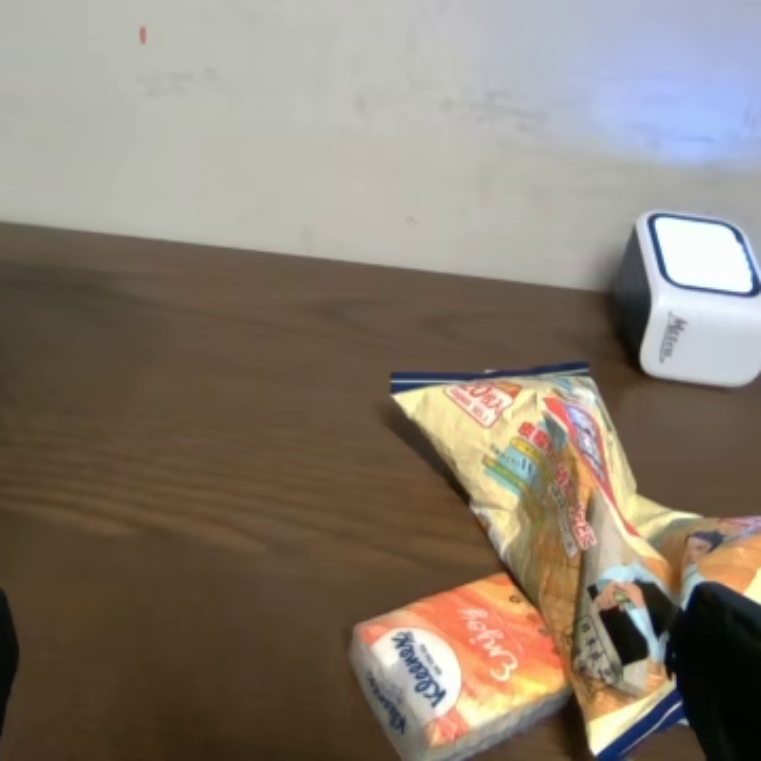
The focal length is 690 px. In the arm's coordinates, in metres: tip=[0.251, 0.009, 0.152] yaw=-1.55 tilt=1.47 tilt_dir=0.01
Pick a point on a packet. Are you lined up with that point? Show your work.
Packet: pixel (457, 669)
Going straight down, the gripper lands: below the picture
Gap right in the picture ~ 0.057 m
Gap up in the picture ~ 0.087 m
Picture right, in the arm's axes = (cos(yaw), sin(yaw)) = (cos(-1.55), sin(-1.55)) = (0.021, -1.000)
Picture up, in the arm's axes = (-sin(yaw), cos(yaw)) = (1.000, 0.021)
Move = gap right * picture right + gap up * picture up = 0.057 * (0.021, -1.000) + 0.087 * (1.000, 0.021) = (0.088, -0.055) m
New position = tip + move = (0.251, 0.009) + (0.088, -0.055) = (0.339, -0.046) m
Distance to move = sqrt(0.088**2 + (-0.055)**2) = 0.104 m
Lined up (within 0.02 m)? 0.104 >= 0.02, so no
